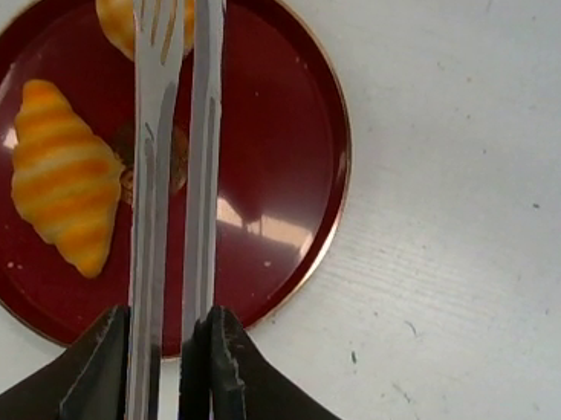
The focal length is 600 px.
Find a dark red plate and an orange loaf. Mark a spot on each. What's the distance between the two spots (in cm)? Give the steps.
Dark red plate: at (283, 129), depth ≈ 44.8 cm
Orange loaf: at (66, 171), depth ≈ 41.7 cm
Gap across the image ≈ 16.0 cm
Depth gap = 44.8 − 41.7 = 3.1 cm
Distance = √(gap across the image² + depth gap²) = √(16.0² + 3.1²) = 16.3 cm
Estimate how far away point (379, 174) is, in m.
0.437
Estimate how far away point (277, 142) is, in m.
0.447
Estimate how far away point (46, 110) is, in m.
0.438
